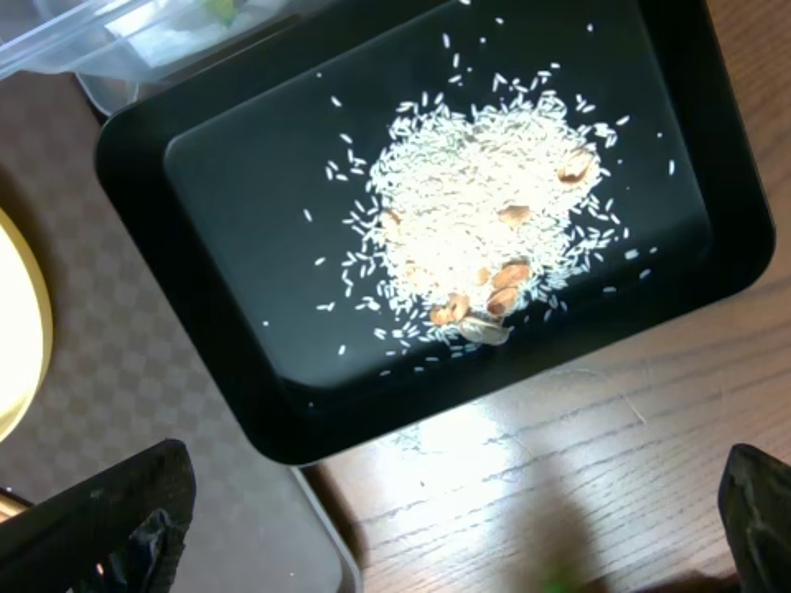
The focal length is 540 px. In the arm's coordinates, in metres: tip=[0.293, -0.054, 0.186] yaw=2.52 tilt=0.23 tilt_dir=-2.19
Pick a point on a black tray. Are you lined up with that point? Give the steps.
Black tray: at (215, 154)
Where the gripper would land: (452, 288)
Offset right in the picture ~ -0.122 m
Offset up in the picture ~ 0.069 m
Picture right, in the arm's axes = (cos(yaw), sin(yaw)) = (cos(2.52), sin(2.52)) = (-0.813, 0.582)
Picture up, in the arm's axes = (-sin(yaw), cos(yaw)) = (-0.582, -0.813)
Move = offset right * picture right + offset up * picture up = -0.122 * (-0.813, 0.582) + 0.069 * (-0.582, -0.813) = (0.059, -0.127) m
Goal = tip + move = (0.293, -0.054) + (0.059, -0.127) = (0.352, -0.181) m
Length of the move = sqrt(0.059**2 + (-0.127)**2) = 0.140 m
Lined up (within 0.02 m)? 0.140 >= 0.02, so no
